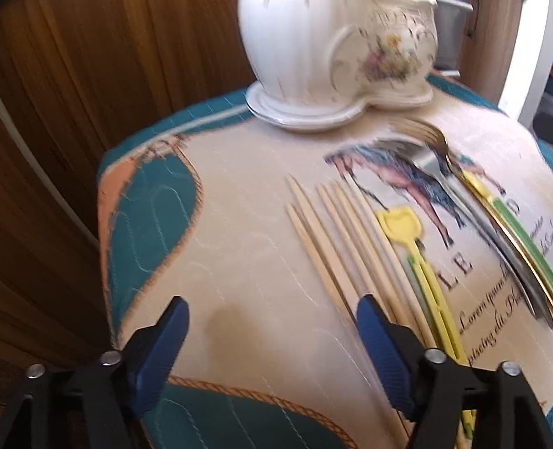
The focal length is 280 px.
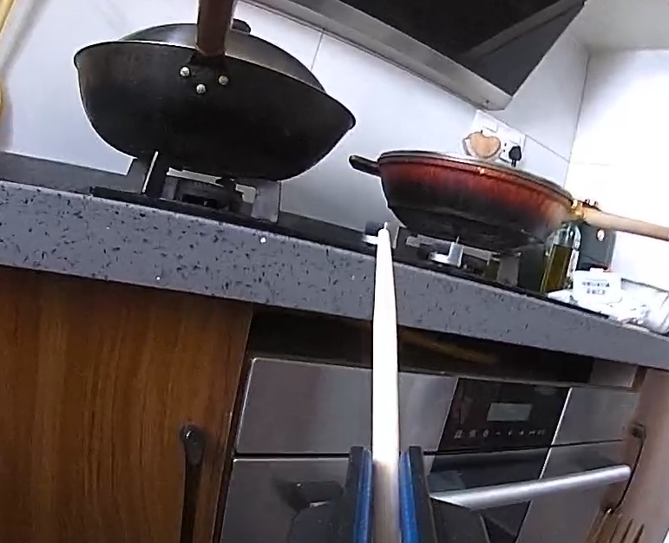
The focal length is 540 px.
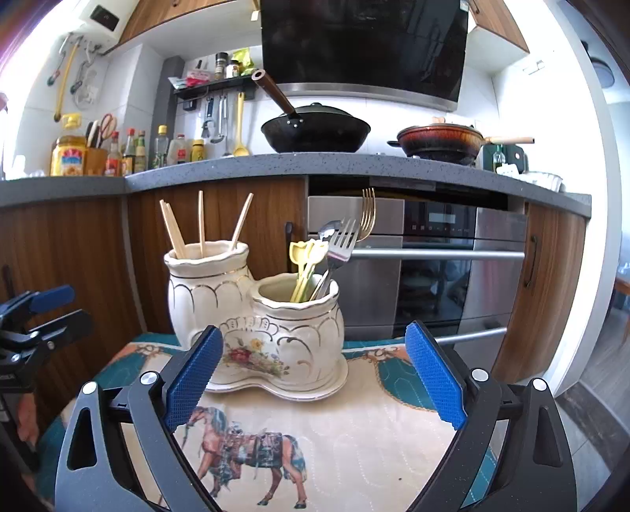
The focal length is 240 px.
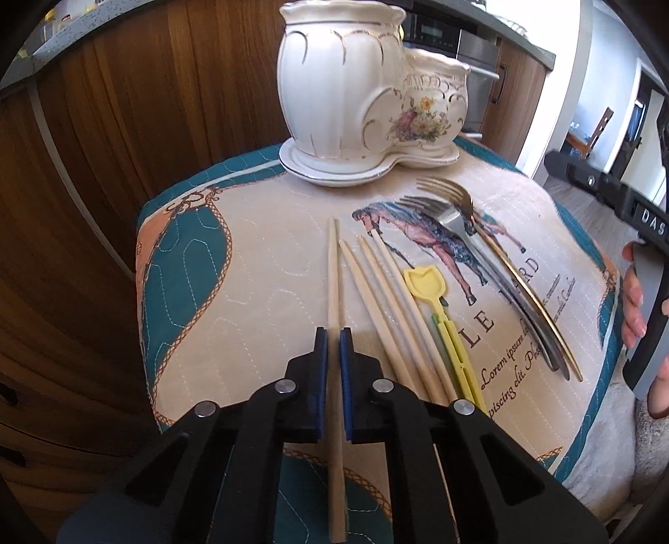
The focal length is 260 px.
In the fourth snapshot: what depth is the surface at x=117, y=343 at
Approximately 32.4 centimeters.
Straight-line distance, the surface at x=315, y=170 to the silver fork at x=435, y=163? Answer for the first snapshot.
Approximately 9.7 centimeters.
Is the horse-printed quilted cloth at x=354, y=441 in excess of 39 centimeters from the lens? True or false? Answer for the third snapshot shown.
False.
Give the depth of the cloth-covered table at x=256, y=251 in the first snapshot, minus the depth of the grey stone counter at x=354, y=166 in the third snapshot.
-27.2 centimeters.
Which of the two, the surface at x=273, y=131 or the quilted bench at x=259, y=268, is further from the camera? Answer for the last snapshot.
The surface at x=273, y=131.
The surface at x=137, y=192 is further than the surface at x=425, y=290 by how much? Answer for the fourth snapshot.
Approximately 21.0 centimeters.
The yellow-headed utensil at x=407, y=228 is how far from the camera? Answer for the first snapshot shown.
Approximately 15.6 centimeters.
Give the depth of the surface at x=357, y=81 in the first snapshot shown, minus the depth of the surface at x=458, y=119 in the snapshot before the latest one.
-71.4 centimeters.
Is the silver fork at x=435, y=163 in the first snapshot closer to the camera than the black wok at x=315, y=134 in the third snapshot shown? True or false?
True.
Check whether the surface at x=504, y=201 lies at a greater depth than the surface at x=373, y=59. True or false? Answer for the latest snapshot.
True.
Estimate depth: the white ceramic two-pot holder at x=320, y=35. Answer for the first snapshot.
Approximately 14.1 centimeters.
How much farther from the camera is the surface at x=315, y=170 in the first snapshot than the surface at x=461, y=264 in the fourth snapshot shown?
3.0 centimeters.
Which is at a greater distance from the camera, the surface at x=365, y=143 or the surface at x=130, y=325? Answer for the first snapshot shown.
The surface at x=365, y=143.
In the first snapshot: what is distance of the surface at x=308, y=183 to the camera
Approximately 18.4 centimeters.
